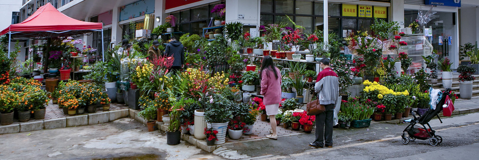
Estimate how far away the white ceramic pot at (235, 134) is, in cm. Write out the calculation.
Edge pixels: (228, 134), (242, 134)
Physical span: about 28.7 cm
Apparent span = 242 - 228 = 14 px
Focal length: about 330 px
Depth = focal length * physical span / apparent span = 330 * 28.7 / 14 = 676.5 cm
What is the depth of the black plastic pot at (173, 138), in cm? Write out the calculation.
Edge pixels: (173, 131), (173, 145)
Physical span: about 28.0 cm
Apparent span = 145 - 131 = 14 px
Depth = focal length * physical span / apparent span = 330 * 28.0 / 14 = 660.0 cm
